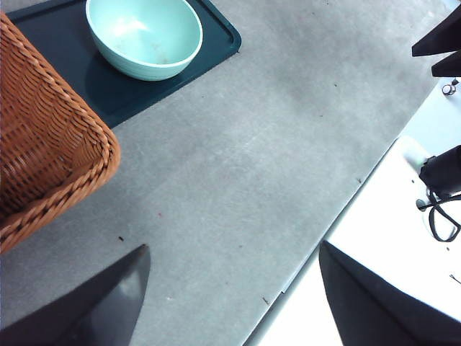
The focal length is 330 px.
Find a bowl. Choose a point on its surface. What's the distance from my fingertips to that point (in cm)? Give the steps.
Where the fingertips would meet: at (238, 252), depth ~ 12.3 cm
Bowl: at (149, 39), depth ~ 40.5 cm
Ahead = object depth - fingertip depth = 40.5 - 12.3 = 28.2 cm
Right of the fingertips ~ -10.8 cm
Down from the fingertips ~ -19.5 cm
Straight-line distance = sqrt(ahead**2 + right**2 + down**2) = sqrt(28.2**2 + (-10.8)**2 + (-19.5)**2) = 35.9 cm
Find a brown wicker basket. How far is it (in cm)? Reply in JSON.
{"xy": [60, 153], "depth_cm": 30.7}
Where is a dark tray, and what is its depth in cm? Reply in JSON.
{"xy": [55, 25], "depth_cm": 36.8}
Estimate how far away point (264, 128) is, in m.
0.429
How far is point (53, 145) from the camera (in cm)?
30.6
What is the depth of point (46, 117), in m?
0.295
